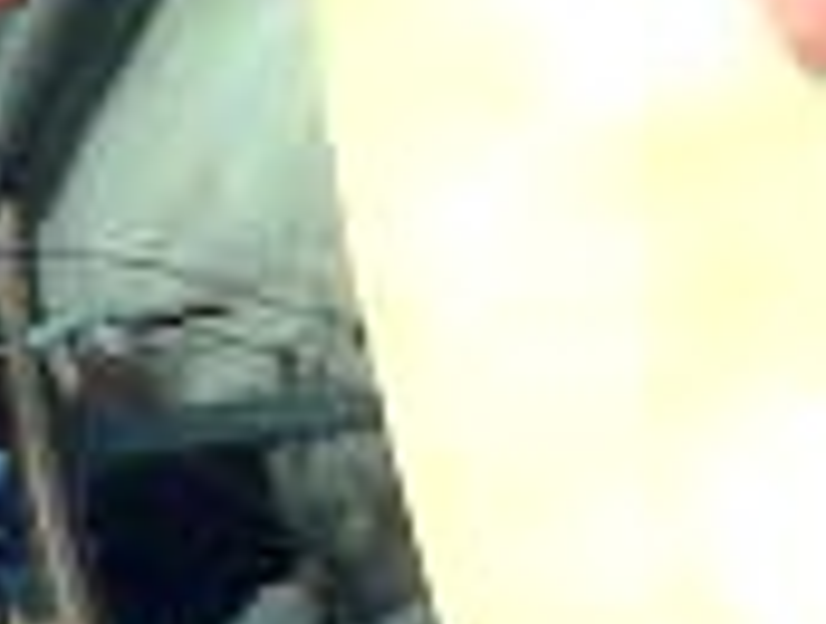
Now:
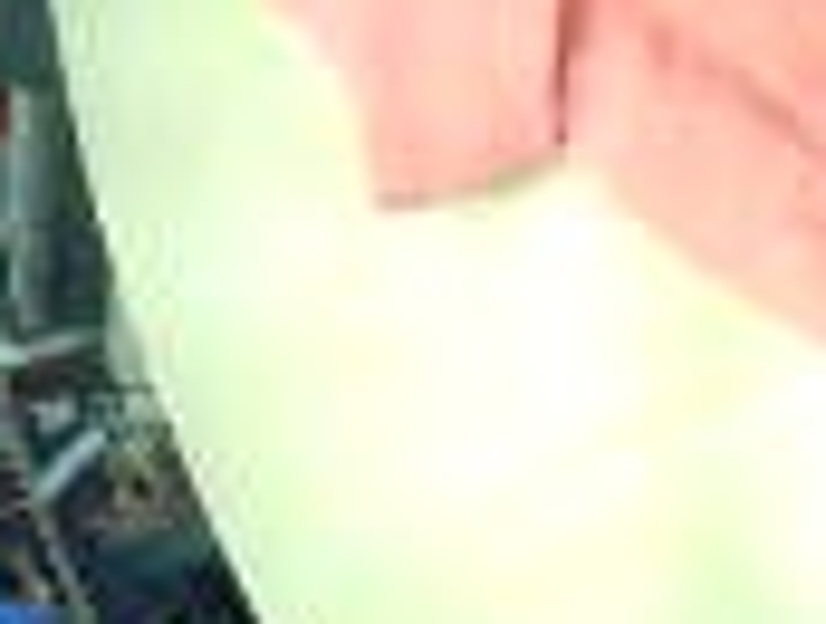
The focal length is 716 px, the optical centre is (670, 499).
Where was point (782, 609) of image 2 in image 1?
out of view
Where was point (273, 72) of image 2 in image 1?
[681, 43]
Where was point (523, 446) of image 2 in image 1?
out of view
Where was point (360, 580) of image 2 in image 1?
[598, 391]
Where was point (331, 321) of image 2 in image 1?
[675, 206]
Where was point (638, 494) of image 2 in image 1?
out of view
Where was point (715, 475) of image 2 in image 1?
out of view
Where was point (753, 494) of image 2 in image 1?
out of view
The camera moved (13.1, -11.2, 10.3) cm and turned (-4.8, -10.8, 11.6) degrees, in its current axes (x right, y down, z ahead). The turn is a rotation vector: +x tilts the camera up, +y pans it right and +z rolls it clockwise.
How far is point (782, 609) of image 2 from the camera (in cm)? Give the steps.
Same point in image 1: out of view, so can't triangulate
Estimated depth ≈ 13.4 cm
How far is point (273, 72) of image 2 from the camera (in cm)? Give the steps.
Same point in image 1: (681, 43)
Lens distortion: too large to triangulate
Estimated depth ≈ 17.5 cm
